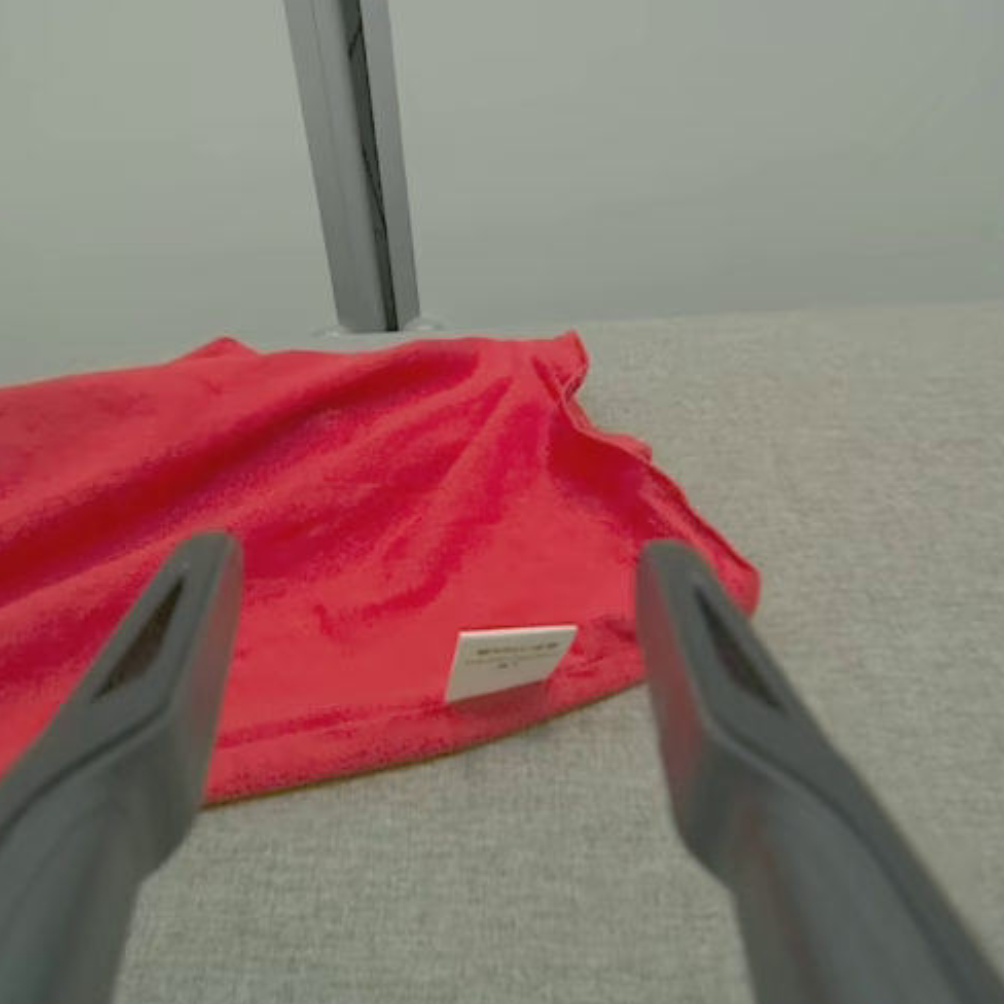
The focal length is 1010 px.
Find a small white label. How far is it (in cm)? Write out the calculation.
Position in the image: (505, 659)
Opposite edges: (451, 666), (560, 659)
Apparent size = √((560 - 451)² + (666 - 659)²) = 109 px
Actual size ≈ 2.4 cm
Distance from the camera = focal length · actual size / apparent size = 1010 · 2.4 / 109 = 22.2 cm
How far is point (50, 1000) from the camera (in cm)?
6.1
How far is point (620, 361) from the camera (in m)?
0.404
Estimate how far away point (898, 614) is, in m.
0.257
